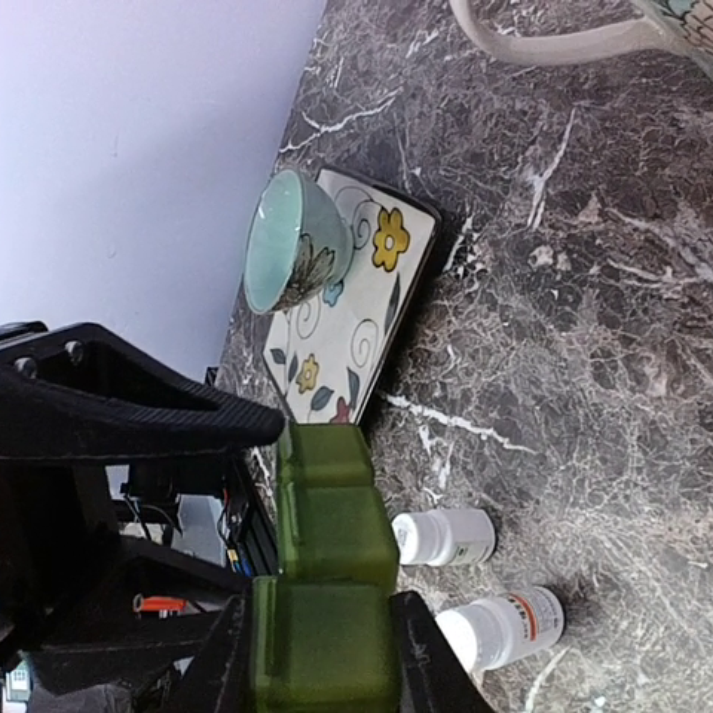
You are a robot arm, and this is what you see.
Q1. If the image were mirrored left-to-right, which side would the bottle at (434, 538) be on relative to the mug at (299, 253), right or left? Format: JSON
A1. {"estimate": "left"}

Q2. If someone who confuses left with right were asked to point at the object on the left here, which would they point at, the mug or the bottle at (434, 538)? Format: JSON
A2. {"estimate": "the bottle"}

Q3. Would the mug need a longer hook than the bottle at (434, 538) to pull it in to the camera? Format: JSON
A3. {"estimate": "yes"}

